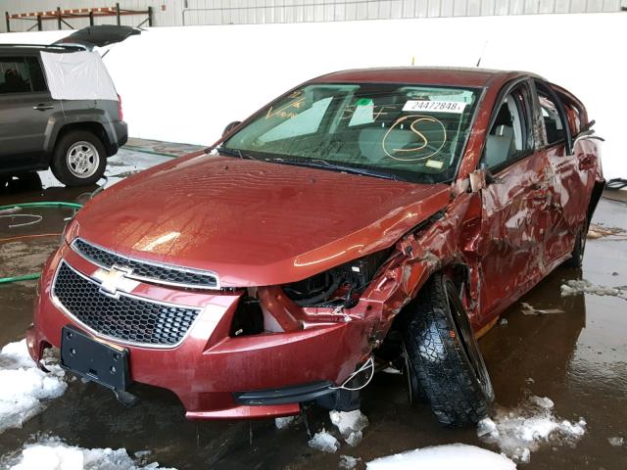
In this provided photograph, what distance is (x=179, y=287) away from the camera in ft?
7.72

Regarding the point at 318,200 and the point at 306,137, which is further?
the point at 306,137

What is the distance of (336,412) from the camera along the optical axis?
2926 millimetres

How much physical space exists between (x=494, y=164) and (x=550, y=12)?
22.0 ft

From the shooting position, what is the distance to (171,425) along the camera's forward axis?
9.44 ft

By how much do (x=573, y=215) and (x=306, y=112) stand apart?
2071mm

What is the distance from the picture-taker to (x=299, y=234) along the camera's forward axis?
2475 millimetres

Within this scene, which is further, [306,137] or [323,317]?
[306,137]

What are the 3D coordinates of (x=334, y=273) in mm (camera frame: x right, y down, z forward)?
(86, 157, 2535)

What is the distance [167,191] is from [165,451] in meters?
1.18

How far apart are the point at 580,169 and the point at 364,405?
255cm

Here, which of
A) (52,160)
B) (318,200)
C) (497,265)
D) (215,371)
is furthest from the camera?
(52,160)

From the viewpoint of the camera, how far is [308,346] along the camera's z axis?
2.32 m

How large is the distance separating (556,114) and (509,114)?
43.3 inches

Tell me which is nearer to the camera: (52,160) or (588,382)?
(588,382)

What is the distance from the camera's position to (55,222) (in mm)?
6371

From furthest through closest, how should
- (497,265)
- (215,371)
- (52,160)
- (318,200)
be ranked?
(52,160) → (497,265) → (318,200) → (215,371)

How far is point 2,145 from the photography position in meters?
7.12

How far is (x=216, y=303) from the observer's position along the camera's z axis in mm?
2289

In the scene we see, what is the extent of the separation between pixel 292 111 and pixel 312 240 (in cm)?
177

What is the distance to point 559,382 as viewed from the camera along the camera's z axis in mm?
3371

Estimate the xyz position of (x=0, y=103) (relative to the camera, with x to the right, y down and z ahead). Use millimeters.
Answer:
(-3554, -1496, 7074)

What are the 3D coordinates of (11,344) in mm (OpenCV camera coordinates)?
(-1723, 623, 3551)
